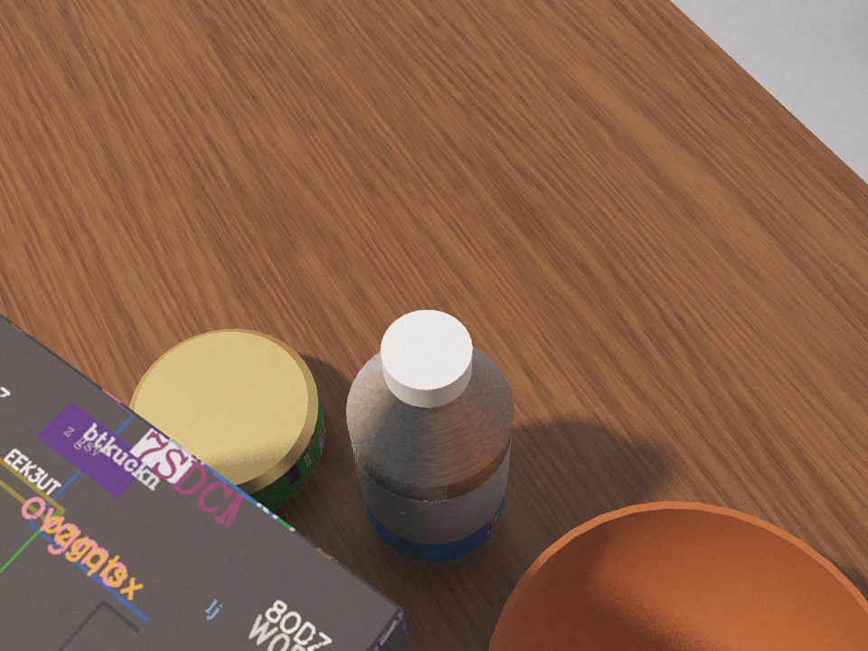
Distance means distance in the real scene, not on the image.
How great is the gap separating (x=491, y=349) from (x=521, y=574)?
11.3 cm

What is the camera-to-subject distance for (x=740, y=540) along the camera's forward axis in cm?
38.1

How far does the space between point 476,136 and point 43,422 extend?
372mm

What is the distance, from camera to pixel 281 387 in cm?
43.6

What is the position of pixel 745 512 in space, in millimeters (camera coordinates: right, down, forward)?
(139, 84, 437)

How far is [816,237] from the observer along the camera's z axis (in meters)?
0.51

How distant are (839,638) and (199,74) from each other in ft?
1.49

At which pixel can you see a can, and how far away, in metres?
[239,410], 0.430 metres

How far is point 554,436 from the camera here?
459 millimetres

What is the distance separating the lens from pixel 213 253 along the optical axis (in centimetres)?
51.7

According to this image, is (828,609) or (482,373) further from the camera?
(828,609)

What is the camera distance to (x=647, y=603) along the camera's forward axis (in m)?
0.40

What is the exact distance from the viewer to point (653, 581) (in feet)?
1.31

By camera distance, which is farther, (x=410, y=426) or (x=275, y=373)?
(x=275, y=373)

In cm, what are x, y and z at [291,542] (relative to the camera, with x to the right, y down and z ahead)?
(-3.1, 4.7, 21.1)

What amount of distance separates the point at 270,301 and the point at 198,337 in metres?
0.06

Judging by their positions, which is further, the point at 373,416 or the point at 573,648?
the point at 573,648

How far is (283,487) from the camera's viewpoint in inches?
16.83
